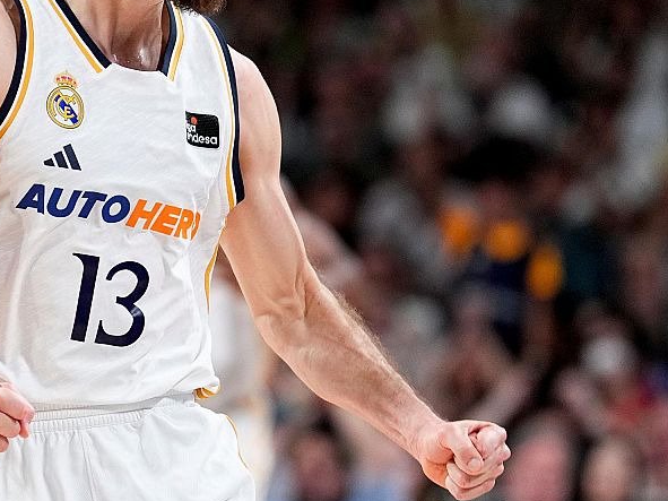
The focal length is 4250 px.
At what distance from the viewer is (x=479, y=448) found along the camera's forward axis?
8337 millimetres

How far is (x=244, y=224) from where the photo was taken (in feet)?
30.6

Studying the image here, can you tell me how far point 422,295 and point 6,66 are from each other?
16.9 meters

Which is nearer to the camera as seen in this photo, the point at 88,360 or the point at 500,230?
the point at 88,360

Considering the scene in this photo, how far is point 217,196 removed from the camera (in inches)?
353

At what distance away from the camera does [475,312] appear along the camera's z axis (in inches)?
923

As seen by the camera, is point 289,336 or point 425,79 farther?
point 425,79

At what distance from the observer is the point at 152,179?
28.1 feet

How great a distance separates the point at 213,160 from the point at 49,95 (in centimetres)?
50

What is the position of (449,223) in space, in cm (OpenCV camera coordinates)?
(71, -17, 2609)

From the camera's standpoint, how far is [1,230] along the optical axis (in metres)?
8.49

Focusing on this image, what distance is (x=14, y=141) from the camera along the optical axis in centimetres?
838

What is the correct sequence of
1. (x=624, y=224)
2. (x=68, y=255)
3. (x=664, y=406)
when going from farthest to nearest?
(x=624, y=224)
(x=664, y=406)
(x=68, y=255)

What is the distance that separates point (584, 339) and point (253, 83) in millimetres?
14703

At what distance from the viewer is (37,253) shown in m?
8.47

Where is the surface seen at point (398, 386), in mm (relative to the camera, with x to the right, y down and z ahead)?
(138, 290, 9098)

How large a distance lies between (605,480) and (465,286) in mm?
5780

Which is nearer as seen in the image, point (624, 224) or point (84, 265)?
point (84, 265)

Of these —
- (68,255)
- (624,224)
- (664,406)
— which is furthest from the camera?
(624,224)

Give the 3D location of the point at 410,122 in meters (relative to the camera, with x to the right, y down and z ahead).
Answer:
(0.51, -0.84, 28.05)

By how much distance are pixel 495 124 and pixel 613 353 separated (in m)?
4.64

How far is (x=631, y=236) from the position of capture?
2578cm

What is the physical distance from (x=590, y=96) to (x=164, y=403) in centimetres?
1942
